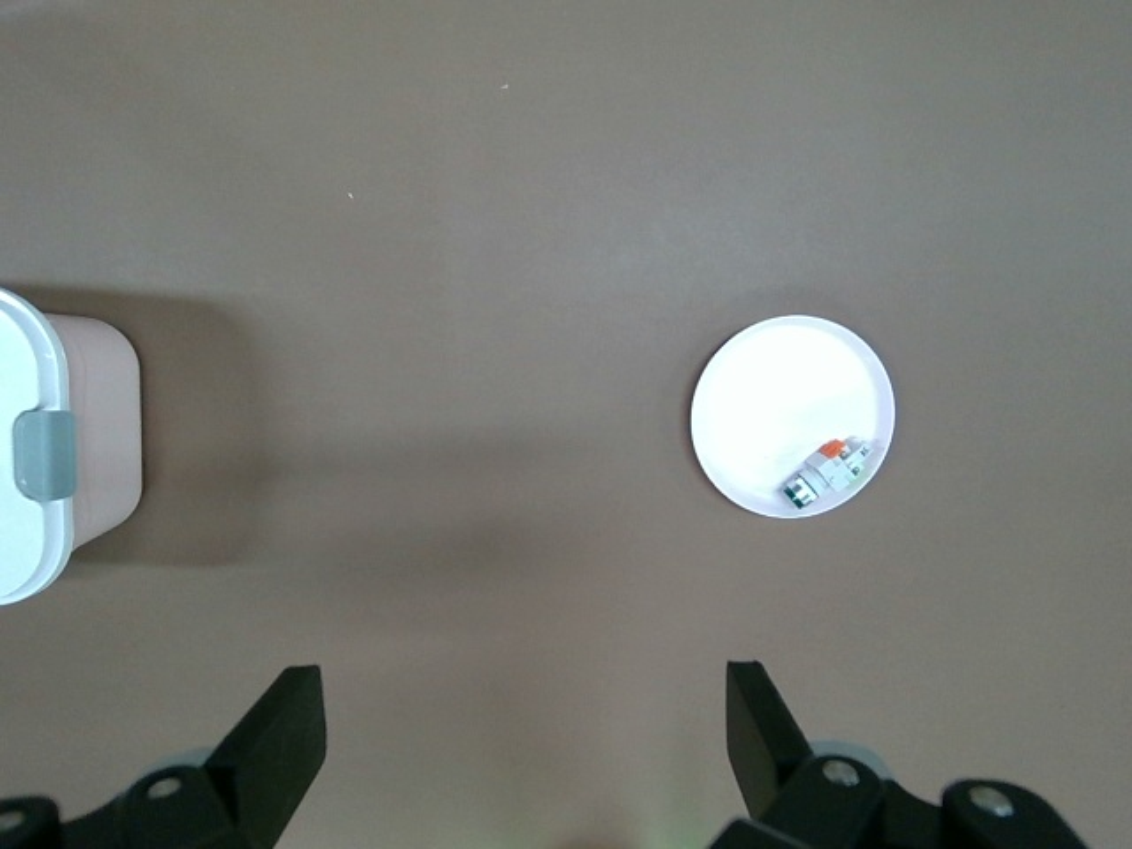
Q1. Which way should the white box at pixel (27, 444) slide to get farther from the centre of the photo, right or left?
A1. left

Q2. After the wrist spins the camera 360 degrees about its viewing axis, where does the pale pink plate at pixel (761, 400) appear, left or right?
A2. right

